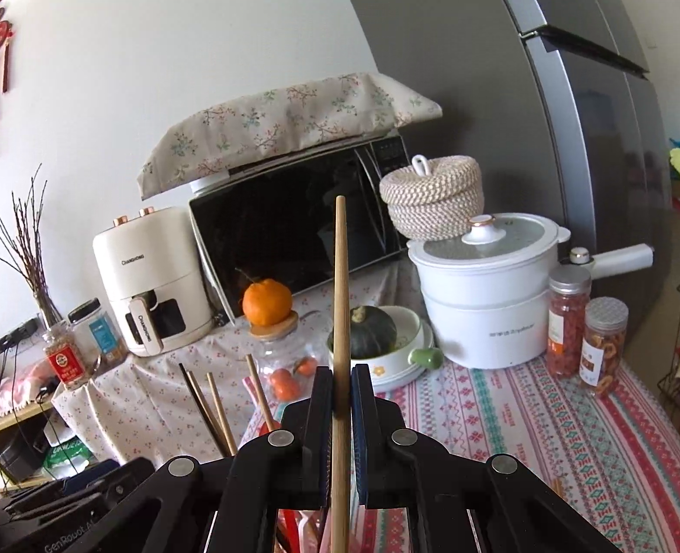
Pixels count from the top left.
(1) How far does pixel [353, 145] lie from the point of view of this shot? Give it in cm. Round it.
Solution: I'd say 61 centimeters.
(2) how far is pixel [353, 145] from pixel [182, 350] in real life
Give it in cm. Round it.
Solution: Somewhere around 56 centimeters.
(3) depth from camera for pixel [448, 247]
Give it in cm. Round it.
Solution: Close to 45 centimeters.
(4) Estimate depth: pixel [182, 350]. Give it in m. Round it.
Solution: It's about 0.61 meters away.
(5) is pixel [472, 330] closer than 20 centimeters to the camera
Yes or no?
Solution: No.
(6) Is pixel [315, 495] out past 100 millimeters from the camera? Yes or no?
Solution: No.
